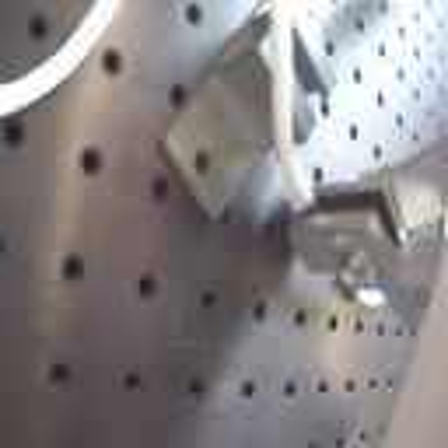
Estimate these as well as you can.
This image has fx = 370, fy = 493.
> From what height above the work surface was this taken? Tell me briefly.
The lens's height over the work surface is 108 mm.
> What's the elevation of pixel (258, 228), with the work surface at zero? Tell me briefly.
Pixel (258, 228) is 0 mm above the work surface.
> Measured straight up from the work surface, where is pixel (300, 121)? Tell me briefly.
Pixel (300, 121) is 28 mm above the work surface.
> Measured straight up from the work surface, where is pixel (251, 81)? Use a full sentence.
Measured up from the work surface, pixel (251, 81) is at 18 mm.
